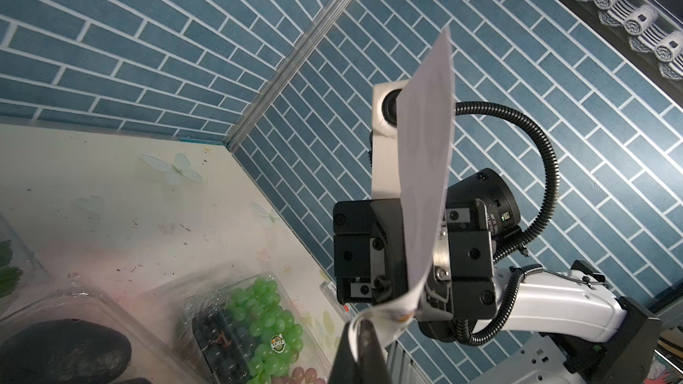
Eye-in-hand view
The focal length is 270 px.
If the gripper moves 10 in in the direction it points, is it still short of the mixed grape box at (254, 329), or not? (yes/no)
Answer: no
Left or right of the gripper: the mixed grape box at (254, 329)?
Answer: left
